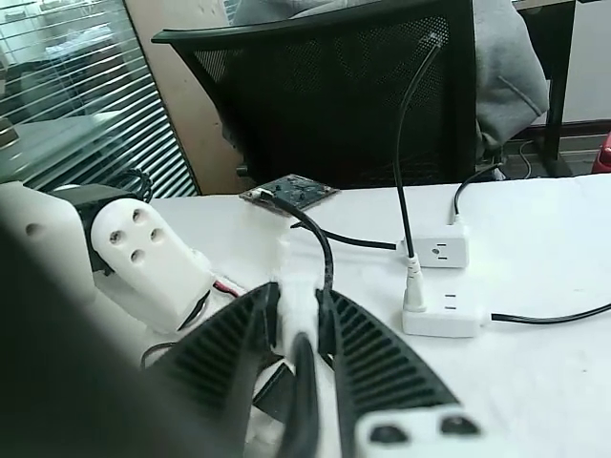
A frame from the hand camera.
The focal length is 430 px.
What's the 3D distance the surface at <474, 279> to the surface at <389, 93>, in inches? Leave out the unit.
15.4

Please report the distance between the lens and the surface at <390, 260>. In inches, please. Leave out the unit.
14.3

Depth comparison between the surface at <389, 93> and the surface at <558, 377>: which is farther?
surface at <389, 93>

